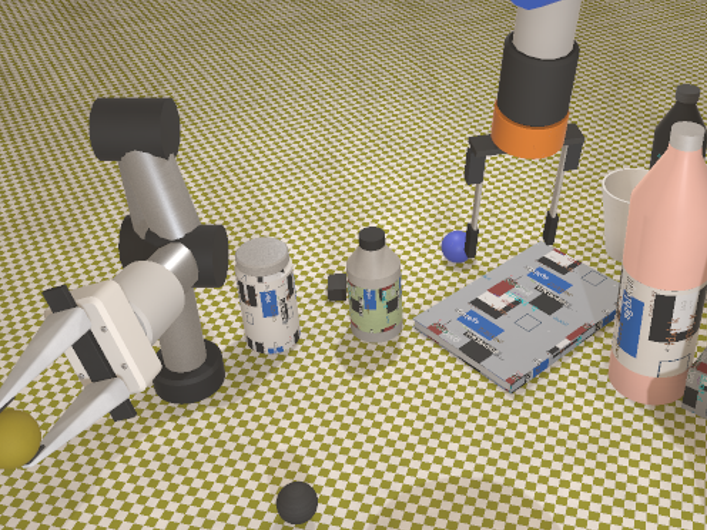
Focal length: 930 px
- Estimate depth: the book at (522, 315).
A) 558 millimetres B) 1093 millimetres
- B) 1093 millimetres
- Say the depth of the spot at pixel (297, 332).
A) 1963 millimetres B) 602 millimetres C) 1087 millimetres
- C) 1087 millimetres
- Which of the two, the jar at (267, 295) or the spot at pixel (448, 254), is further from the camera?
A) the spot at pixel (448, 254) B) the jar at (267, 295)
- A) the spot at pixel (448, 254)
